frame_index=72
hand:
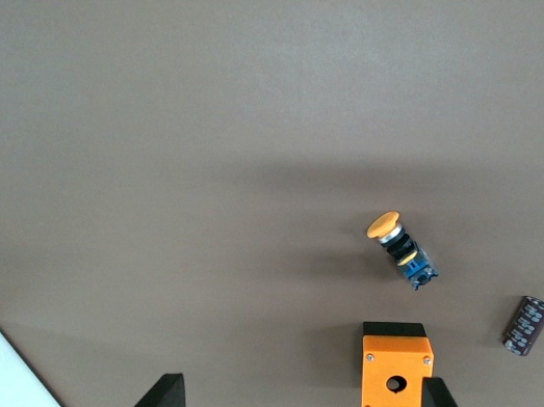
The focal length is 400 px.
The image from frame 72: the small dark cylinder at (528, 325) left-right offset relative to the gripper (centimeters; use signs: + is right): +22.4
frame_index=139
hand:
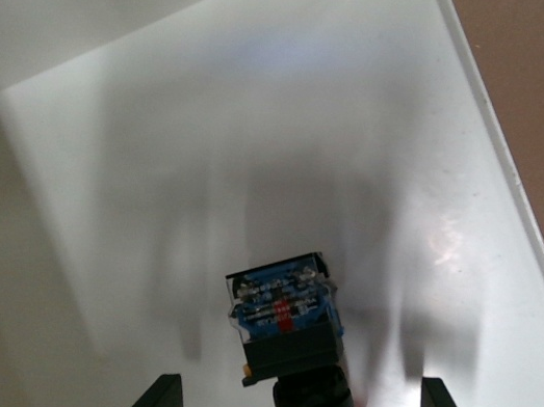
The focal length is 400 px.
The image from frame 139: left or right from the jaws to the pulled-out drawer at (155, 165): left
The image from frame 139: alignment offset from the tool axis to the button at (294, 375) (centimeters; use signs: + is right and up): (-0.3, +1.4)
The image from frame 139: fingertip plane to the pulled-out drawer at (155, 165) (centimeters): 2.0
